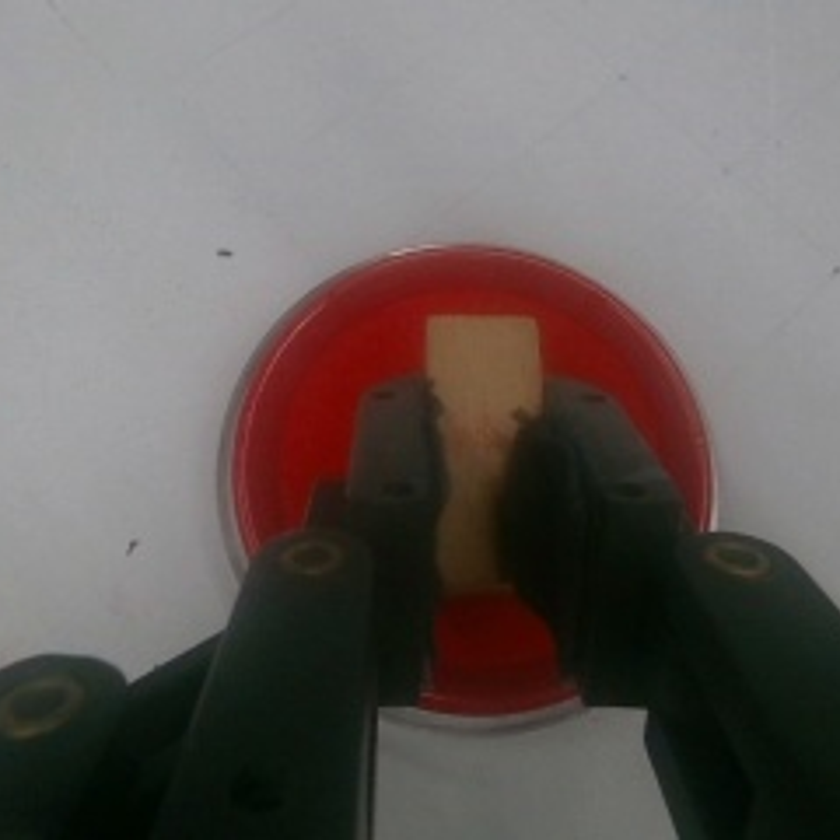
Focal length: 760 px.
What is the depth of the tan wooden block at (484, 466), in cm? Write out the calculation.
True size ~ 3.5 cm
Edge pixels: (484, 316), (484, 593)
Size in pixels = 593 - 316 = 277 px
Distance = focal length * true size / size in pixels = 760 * 3.5 / 277 = 9.6 cm
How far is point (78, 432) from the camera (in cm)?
13.3
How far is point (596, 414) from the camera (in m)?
0.090
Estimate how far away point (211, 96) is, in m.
0.154
